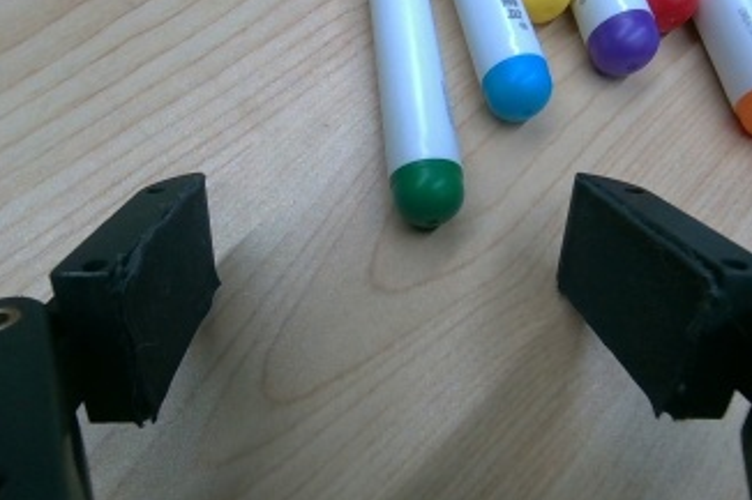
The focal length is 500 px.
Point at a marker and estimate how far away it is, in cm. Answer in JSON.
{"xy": [416, 123], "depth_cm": 10.2}
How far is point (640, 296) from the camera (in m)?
0.068
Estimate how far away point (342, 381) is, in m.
0.095
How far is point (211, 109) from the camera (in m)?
0.120
